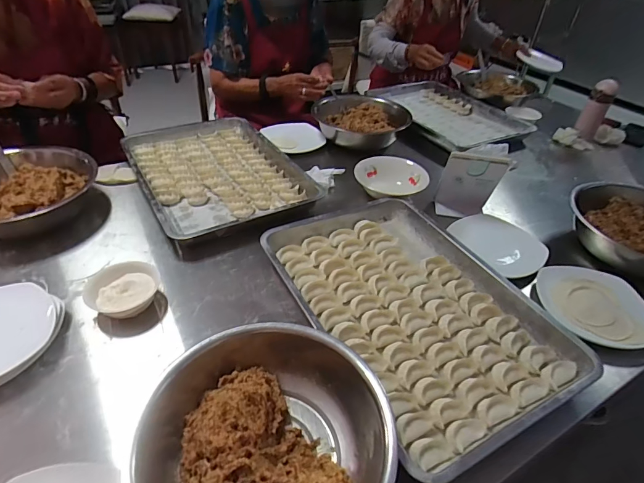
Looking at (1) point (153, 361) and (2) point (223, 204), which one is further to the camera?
(2) point (223, 204)

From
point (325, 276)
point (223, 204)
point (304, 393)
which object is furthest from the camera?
point (223, 204)

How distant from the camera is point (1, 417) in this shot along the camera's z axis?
1.632 ft

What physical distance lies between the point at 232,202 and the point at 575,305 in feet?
2.219

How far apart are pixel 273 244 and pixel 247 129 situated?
0.493 metres

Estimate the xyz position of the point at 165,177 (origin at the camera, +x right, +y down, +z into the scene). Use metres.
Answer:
(-0.359, -0.146, 0.902)

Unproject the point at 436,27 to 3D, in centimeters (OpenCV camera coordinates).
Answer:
(42.2, -79.0, 145.0)

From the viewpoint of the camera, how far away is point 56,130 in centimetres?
101.5

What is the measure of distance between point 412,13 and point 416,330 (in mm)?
1245

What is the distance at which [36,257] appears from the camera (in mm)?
722

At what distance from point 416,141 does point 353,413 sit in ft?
2.998

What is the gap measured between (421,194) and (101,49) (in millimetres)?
903

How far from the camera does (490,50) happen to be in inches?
64.57

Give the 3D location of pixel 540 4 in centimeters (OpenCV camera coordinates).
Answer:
(123.4, -134.2, 221.9)

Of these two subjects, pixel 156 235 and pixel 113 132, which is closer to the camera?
pixel 156 235

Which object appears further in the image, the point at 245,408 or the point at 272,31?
the point at 272,31

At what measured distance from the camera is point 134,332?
0.604 meters

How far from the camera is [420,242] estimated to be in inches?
31.54

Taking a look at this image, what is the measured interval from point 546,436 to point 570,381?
8.8 centimetres

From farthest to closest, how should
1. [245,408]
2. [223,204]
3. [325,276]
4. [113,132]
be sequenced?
[113,132] → [223,204] → [325,276] → [245,408]

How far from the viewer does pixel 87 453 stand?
46.3 centimetres

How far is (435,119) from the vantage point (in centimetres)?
127.0

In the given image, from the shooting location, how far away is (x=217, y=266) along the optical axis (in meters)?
0.719
